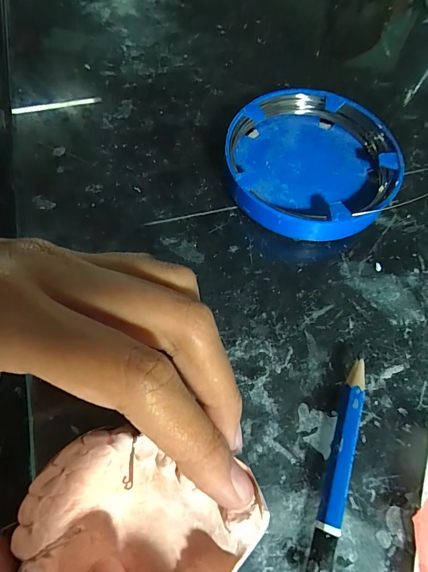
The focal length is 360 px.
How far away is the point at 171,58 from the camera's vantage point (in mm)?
204

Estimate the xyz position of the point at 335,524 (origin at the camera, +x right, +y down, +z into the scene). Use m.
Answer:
(0.037, 0.073, 0.109)

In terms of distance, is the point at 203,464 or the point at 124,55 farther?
the point at 124,55

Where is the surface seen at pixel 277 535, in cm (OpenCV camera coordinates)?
(2.0, 8.0, 11.3)

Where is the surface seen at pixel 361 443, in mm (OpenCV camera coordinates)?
(53, 56, 126)

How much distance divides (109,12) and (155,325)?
0.222m

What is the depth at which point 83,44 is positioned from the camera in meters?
0.204

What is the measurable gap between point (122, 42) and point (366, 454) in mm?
241

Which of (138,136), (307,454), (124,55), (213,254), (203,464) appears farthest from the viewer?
(124,55)

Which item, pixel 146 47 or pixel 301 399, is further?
pixel 146 47

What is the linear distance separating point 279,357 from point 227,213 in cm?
7.2

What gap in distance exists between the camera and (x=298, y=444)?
4.92 inches

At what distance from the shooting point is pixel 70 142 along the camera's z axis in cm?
17.7

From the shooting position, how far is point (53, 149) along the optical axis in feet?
0.566

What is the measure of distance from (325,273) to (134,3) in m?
0.211

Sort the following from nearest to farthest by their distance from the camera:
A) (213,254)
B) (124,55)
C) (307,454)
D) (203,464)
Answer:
(203,464)
(307,454)
(213,254)
(124,55)

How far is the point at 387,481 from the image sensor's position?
0.122m

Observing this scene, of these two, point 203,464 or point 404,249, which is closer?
point 203,464

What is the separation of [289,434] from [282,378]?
19 mm

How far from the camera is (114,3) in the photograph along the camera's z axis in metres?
0.224

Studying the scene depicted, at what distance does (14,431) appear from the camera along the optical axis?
0.411 feet

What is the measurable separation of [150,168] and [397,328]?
132 mm

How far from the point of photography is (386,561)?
112 mm
